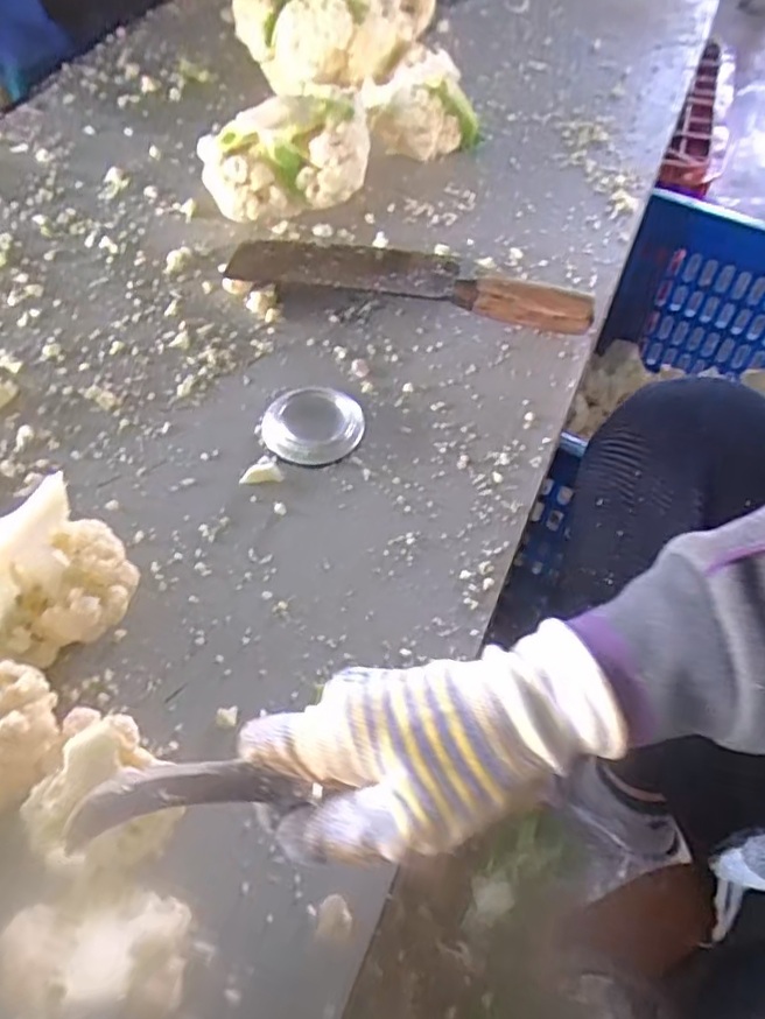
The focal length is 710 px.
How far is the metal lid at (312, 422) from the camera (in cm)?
45.3
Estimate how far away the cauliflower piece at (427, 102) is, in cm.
62.5
